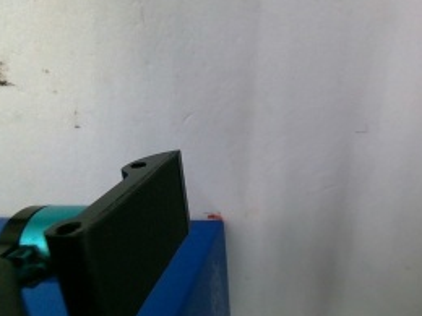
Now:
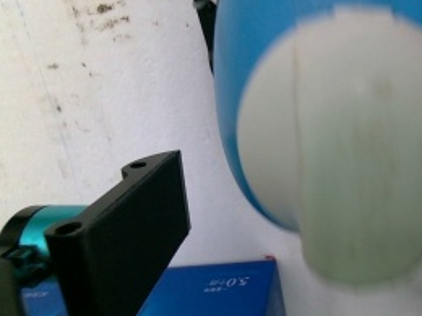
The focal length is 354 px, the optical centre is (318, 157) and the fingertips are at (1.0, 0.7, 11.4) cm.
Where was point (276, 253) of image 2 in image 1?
[225, 212]
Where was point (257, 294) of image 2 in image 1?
[186, 261]
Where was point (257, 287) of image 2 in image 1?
[189, 253]
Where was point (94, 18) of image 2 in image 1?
out of view
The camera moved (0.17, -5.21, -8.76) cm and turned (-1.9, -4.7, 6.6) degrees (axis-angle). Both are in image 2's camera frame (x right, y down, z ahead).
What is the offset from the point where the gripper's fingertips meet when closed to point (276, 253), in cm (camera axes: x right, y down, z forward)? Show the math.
Match in image 1: (225, 212)
Lens distortion: small
Corrected for the turn = (225, 212) rotated by (1.9, 4.7, -6.6) degrees = (262, 208)
Disparity in y = 208 - 253 = -45 px
Pixels from centre = 208 - 157 = 51 px
Depth = (focal length * move down - pixels from centre * move ahead) / disparity = (354 * (-5.21) - 51 * (-8.76)) / (-45) = (-1844.34 - (-446.76)) / (-45) = -1397.58 / (-45) = 31.1 cm
Right of the camera = (x - centre x) * depth / focal length = (276 - 318) * 31.1 / 354 = -3.7 cm
Down from the camera = (y - centre y) * depth / focal length = (253 - 157) * 31.1 / 354 = 8.4 cm
From the fingertips = (right, down, depth) - fingertips = (-3.7, 8.4, 31.1) - (1.0, 0.7, 11.4) = (-4.7, 7.7, 19.7) cm
Between the fingers? no
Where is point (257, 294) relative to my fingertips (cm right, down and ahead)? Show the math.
Match in image 1: (186, 261)
Lens distortion: small
Corrected for the turn = (186, 261) rotated by (1.9, 4.7, -6.6) degrees = (231, 258)
Disparity in y = 258 - 294 = -36 px
Pixels from centre = 258 - 157 = 101 px
Depth = (focal length * move down - pixels from centre * move ahead) / disparity = (354 * (-5.21) - 101 * (-8.76)) / (-36) = (-1844.34 - (-884.76)) / (-36) = -959.58 / (-36) = 26.7 cm
Right of the camera = (x - centre x) * depth / focal length = (257 - 318) * 26.7 / 354 = -4.6 cm
Down from the camera = (y - centre y) * depth / focal length = (294 - 157) * 26.7 / 354 = 10.3 cm
From the fingertips = (right, down, depth) - fingertips = (-4.6, 10.3, 26.7) - (1.0, 0.7, 11.4) = (-5.6, 9.6, 15.3) cm
Between the fingers? no
